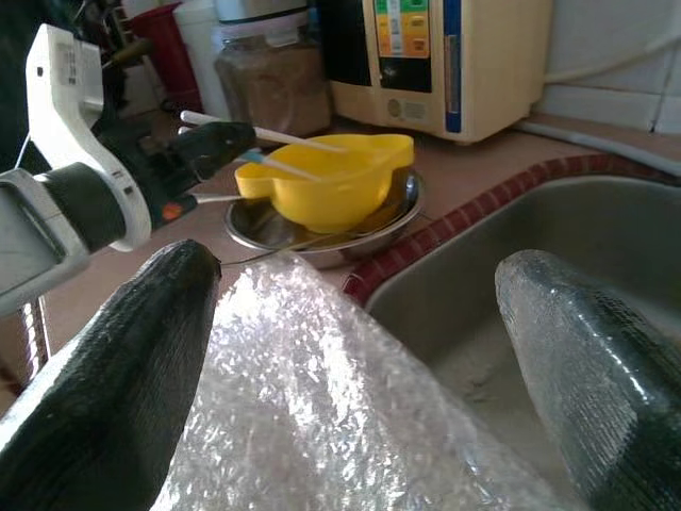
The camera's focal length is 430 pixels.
- what is distance between pixel (123, 393) and pixel (289, 142)
A) 7.1 cm
B) 32.7 cm
C) 15.2 cm
D) 70.0 cm
- B
- what is distance between pixel (592, 37) and pixel (170, 296)
A) 51.0 cm
B) 105.3 cm
- A
- what is distance between pixel (246, 228) and pixel (561, 93)
A) 38.5 cm
B) 65.3 cm
- A
- Estimate how far from the lens pixel (289, 142) is.
A) 147.9 cm
B) 36.6 cm
C) 297.4 cm
D) 73.5 cm
- B
- Guess how far pixel (246, 228) is from the lens.
A) 17.3 cm
B) 34.8 cm
C) 8.6 cm
- B
- I need to know which of pixel (592, 37) and pixel (123, 393) is farther from the camera.
A) pixel (123, 393)
B) pixel (592, 37)
- B
- how far behind pixel (170, 296), depth-wise, is pixel (380, 100)?
A) 71.8 cm
B) 40.2 cm
- B
